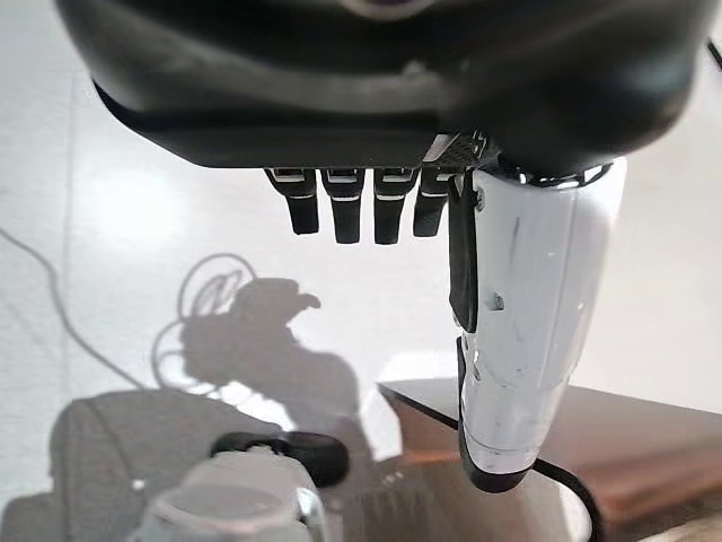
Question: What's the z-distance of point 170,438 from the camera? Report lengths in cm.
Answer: Around 46.4 cm

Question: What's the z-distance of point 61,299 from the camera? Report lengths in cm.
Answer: Around 47.5 cm

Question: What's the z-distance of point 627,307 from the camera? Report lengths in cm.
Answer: Around 72.4 cm

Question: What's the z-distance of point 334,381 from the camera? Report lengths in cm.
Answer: Around 54.1 cm

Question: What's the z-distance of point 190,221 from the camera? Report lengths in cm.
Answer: Around 54.8 cm

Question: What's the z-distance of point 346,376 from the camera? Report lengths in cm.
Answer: Around 54.9 cm

